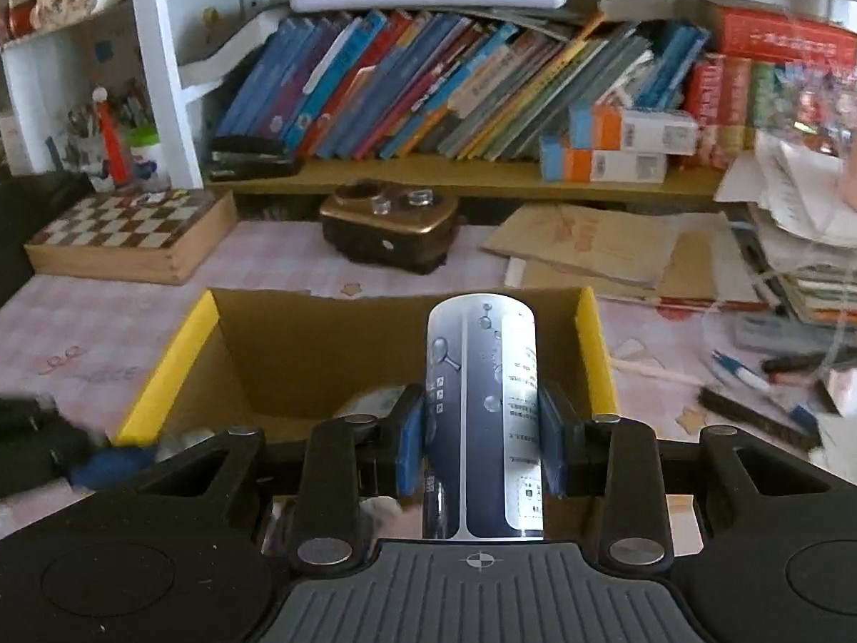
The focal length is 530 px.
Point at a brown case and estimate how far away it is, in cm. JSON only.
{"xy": [389, 223], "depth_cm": 50.3}
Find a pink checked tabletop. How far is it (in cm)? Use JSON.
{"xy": [88, 310], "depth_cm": 47.1}
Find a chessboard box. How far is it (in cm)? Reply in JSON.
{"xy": [132, 234], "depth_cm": 51.4}
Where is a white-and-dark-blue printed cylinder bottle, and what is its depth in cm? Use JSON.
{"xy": [485, 401], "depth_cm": 12.0}
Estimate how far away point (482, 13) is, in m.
0.561
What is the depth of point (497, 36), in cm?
57.0
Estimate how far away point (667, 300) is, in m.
0.470
